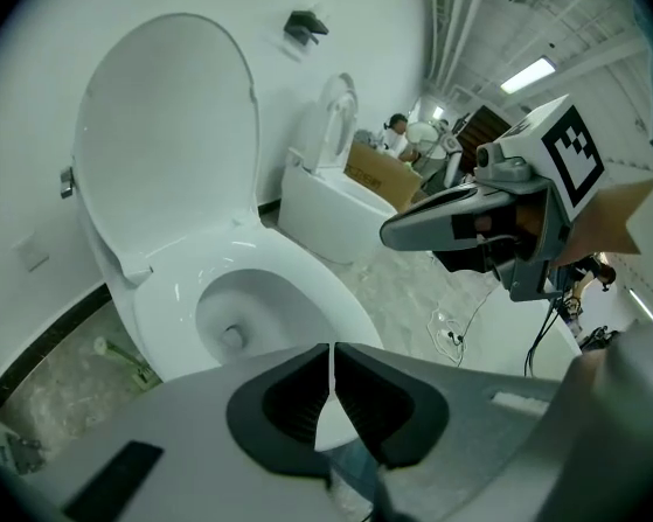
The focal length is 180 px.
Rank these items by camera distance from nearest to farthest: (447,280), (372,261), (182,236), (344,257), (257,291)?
(182,236) < (257,291) < (344,257) < (372,261) < (447,280)

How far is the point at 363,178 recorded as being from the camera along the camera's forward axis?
1342 mm

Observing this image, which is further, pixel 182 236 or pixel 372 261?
pixel 372 261

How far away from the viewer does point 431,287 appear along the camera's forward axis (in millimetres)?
1336

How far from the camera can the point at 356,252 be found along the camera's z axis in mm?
1019

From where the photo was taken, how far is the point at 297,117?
0.808 meters

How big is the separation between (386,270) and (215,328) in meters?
1.116

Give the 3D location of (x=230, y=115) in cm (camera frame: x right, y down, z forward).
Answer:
(-19.1, -28.2, 25.9)

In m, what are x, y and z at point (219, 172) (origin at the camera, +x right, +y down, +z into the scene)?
(-0.226, -0.182, 0.312)

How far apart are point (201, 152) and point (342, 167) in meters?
0.959

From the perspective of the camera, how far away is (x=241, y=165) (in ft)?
1.118

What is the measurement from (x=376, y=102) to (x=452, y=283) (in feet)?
7.025

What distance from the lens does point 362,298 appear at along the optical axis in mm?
985

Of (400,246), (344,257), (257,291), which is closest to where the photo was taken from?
(400,246)

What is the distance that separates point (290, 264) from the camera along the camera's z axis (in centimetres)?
38.6

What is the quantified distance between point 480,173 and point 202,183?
437mm

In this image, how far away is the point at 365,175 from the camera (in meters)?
1.327

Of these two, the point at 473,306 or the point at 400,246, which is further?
the point at 473,306

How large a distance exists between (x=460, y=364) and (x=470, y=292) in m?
0.989

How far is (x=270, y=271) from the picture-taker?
1.227ft

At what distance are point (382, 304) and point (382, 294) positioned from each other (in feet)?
0.238

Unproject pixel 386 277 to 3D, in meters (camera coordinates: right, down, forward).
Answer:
(0.418, 0.118, 1.197)

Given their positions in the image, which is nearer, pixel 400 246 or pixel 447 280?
pixel 400 246
